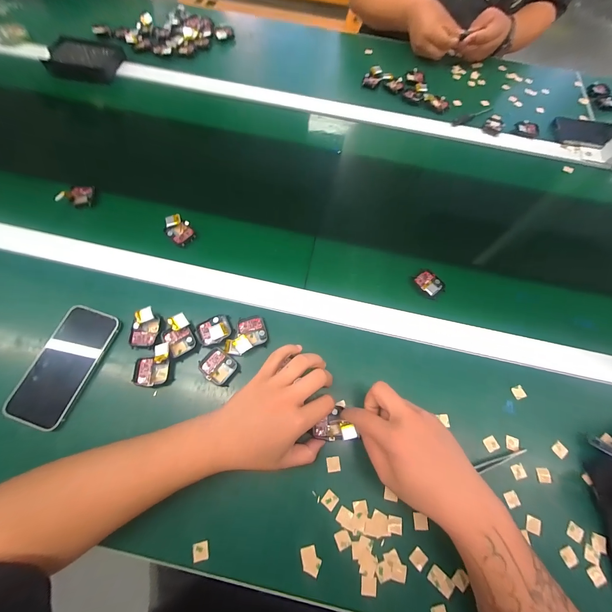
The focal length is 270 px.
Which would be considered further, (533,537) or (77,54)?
(77,54)

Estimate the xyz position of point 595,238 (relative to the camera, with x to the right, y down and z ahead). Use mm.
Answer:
(721, -167, 679)

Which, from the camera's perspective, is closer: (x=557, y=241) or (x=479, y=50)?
(x=479, y=50)

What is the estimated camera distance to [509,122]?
0.572 meters

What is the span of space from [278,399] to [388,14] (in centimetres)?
91.7

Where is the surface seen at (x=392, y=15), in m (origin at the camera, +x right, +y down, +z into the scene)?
(0.208, -0.698, 0.656)

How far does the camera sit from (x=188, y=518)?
11.69 inches

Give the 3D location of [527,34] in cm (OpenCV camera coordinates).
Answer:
(58.5, -71.8, 72.1)

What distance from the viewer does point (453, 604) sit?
28.2 cm

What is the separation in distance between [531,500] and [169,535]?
1.335 feet

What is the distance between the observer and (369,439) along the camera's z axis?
0.927ft

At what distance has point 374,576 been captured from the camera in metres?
0.287

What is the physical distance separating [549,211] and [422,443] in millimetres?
780

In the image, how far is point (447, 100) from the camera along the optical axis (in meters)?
0.586

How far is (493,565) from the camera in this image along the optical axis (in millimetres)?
225

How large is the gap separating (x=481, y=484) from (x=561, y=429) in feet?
0.643

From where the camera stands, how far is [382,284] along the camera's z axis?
425mm

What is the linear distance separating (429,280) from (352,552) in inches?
14.13

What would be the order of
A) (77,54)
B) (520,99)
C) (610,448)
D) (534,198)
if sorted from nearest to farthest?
(610,448), (77,54), (520,99), (534,198)

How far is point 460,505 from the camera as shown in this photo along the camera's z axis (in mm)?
240

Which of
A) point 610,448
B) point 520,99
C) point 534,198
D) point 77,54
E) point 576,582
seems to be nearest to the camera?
point 576,582

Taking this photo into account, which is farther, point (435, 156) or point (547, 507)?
point (435, 156)

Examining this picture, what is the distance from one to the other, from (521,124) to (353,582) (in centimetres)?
82.6
